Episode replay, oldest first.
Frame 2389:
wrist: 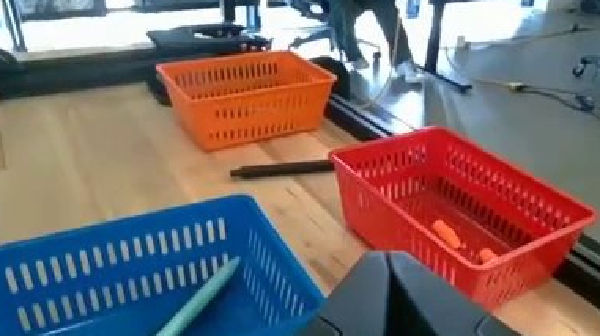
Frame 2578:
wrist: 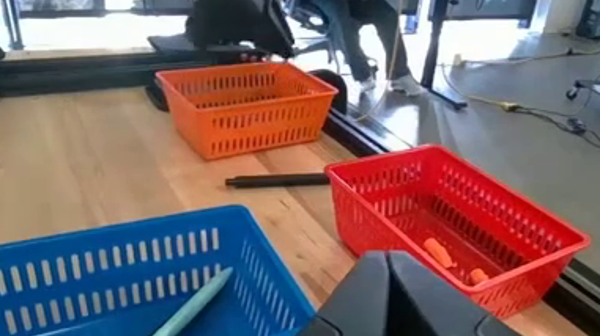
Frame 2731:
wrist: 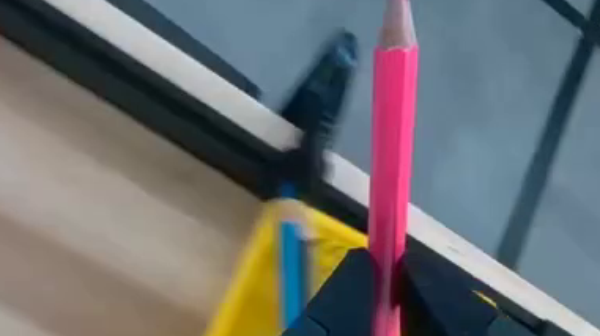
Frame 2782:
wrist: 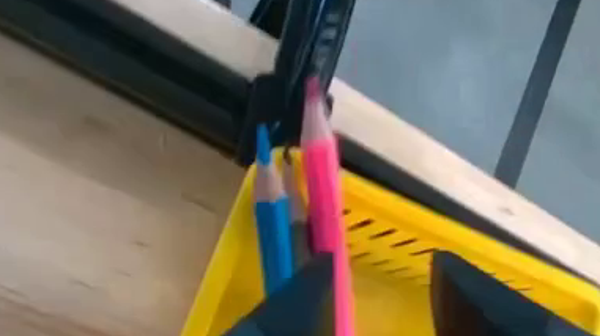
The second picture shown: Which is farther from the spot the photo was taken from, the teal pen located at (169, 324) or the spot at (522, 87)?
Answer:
Farther: the spot at (522, 87)
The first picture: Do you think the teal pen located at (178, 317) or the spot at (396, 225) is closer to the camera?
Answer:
The teal pen located at (178, 317) is nearer.
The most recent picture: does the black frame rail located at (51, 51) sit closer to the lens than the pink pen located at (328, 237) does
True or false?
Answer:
False.
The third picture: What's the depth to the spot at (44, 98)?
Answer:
It's roughly 9.5 in from the lens.
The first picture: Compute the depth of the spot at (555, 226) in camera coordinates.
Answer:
Depth: 13.1 in.
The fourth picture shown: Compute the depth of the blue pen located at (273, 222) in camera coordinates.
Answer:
It's about 4.6 in away.
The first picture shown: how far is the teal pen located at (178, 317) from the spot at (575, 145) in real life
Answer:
~106.6 in
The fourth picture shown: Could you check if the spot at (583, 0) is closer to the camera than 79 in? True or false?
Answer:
True.
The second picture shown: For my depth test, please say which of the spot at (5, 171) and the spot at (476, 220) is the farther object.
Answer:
That would be the spot at (5, 171).
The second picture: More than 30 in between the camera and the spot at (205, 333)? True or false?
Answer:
False.
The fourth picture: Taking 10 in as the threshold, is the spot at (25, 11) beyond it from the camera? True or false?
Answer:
False.
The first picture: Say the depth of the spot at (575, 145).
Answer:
The depth is 99.6 in.
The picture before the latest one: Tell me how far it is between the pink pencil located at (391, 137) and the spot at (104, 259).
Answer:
roughly 7.1 in
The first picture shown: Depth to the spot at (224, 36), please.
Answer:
Roughly 24.5 in from the viewpoint.
